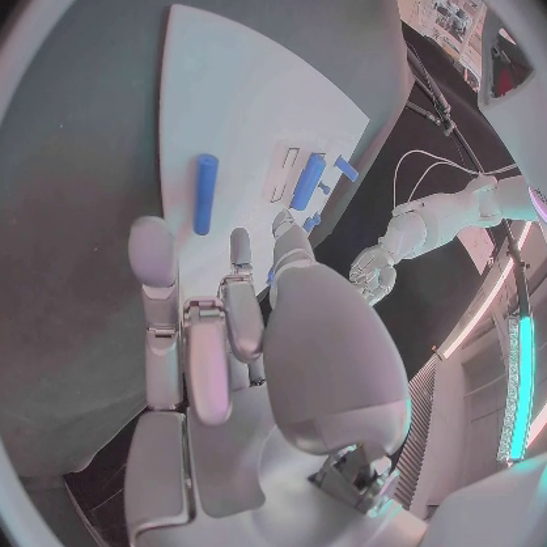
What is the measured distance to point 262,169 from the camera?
15.6cm

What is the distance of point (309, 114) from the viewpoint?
149 millimetres

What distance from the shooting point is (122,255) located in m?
0.097

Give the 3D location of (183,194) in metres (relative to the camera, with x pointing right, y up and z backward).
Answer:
(-0.062, 0.044, -0.108)

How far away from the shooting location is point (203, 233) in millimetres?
126

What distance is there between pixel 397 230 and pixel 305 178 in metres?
0.289

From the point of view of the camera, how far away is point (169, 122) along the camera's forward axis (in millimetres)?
71

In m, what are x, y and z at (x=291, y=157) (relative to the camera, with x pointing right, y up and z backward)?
(0.017, 0.090, -0.157)

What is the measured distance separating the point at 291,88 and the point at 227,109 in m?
0.061

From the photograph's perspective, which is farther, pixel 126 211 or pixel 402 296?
pixel 402 296

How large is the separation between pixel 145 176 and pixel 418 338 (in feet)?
4.409

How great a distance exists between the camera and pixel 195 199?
0.110 metres

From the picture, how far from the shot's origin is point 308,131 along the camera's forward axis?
0.545 feet

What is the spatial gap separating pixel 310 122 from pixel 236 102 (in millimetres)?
100

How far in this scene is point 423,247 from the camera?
32.1 cm

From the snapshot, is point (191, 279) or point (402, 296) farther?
point (402, 296)

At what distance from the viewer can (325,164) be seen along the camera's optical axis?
0.180 metres

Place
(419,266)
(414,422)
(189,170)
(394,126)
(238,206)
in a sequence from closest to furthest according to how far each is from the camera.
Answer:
(189,170)
(238,206)
(394,126)
(419,266)
(414,422)

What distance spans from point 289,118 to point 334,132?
0.111m

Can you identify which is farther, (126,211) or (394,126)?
(394,126)

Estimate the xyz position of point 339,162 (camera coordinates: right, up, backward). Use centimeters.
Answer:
(10.9, 14.8, -25.9)

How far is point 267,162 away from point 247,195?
0.032 m

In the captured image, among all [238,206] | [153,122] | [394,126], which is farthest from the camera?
[394,126]
